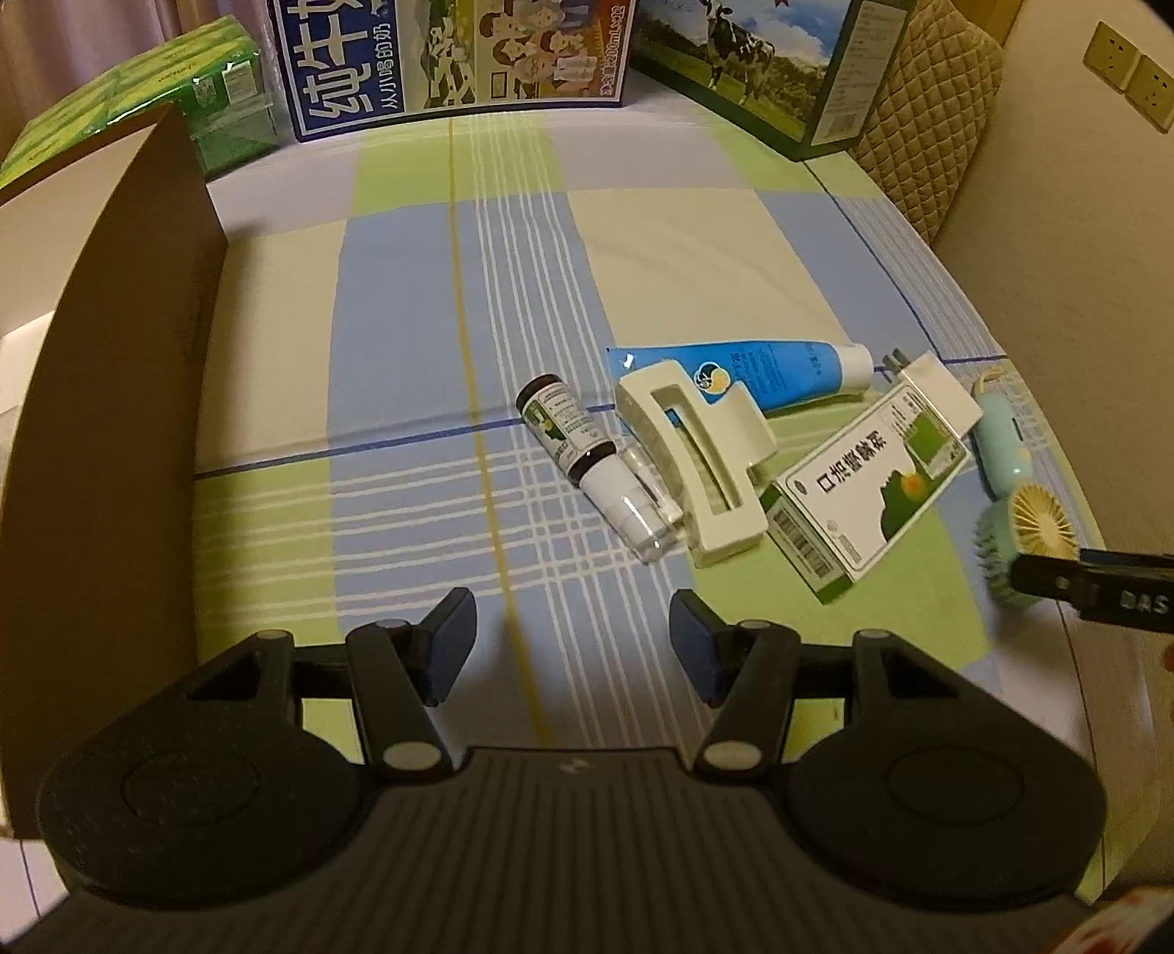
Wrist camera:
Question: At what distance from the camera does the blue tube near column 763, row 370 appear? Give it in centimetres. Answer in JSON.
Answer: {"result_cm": 26.2}

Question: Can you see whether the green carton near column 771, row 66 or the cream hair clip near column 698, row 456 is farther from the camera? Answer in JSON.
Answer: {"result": "green carton"}

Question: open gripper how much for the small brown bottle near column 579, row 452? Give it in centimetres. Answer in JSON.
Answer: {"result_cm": 2.1}

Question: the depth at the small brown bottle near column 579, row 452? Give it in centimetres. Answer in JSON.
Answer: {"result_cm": 22.2}

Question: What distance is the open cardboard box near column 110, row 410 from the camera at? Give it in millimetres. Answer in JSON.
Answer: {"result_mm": 147}

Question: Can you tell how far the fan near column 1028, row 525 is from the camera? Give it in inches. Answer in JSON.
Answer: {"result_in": 8.2}

